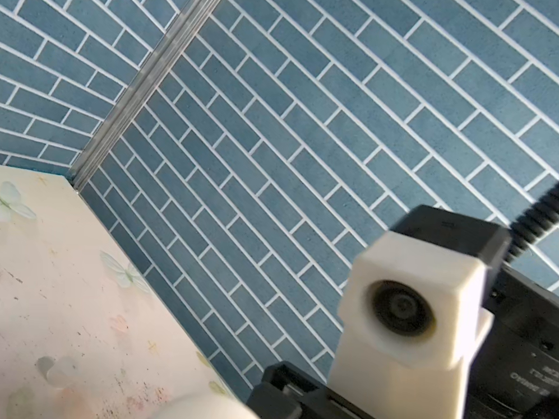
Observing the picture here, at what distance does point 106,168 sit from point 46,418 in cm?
55.4

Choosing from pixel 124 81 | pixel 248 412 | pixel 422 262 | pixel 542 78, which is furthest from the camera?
pixel 124 81

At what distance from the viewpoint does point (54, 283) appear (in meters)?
0.475

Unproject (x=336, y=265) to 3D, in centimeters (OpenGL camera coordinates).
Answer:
(9.2, -9.7, -69.8)

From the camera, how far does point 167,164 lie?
29.77 inches

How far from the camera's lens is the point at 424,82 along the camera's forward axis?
27.04 inches

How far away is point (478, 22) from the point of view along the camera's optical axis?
2.228ft

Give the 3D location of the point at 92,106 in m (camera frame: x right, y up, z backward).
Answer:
(-0.365, 0.188, -0.694)

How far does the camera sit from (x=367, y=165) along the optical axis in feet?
2.284

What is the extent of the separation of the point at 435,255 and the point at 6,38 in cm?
59.9

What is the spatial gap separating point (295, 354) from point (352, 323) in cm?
63.1

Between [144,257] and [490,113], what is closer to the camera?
[490,113]

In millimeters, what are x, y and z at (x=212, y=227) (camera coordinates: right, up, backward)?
(-138, -36, -737)

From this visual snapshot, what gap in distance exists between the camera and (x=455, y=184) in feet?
2.214

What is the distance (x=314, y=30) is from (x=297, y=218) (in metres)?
0.305

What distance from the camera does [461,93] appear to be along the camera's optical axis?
26.70 inches

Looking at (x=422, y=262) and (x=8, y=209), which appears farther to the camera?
(x=8, y=209)

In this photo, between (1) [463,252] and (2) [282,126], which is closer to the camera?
(1) [463,252]

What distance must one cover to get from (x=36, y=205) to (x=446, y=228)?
639 mm

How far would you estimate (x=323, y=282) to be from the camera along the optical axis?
2.295 feet

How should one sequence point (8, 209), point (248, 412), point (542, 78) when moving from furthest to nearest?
point (542, 78) > point (8, 209) > point (248, 412)

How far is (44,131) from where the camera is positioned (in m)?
0.633

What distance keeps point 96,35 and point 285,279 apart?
0.511 m
